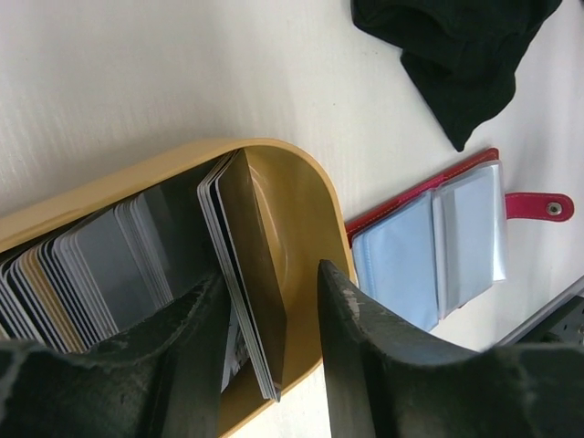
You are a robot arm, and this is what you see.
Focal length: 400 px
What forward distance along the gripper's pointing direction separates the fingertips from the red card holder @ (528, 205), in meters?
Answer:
Approximately 0.110 m.
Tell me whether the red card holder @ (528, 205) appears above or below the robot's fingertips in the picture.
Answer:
In the picture, the red card holder @ (528, 205) is above the robot's fingertips.
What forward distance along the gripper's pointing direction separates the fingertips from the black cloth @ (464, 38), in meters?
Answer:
Approximately 0.130 m.
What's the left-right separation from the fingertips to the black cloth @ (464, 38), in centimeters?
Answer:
About 10.4 cm right.
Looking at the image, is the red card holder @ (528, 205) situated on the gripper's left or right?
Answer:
Right, I think.
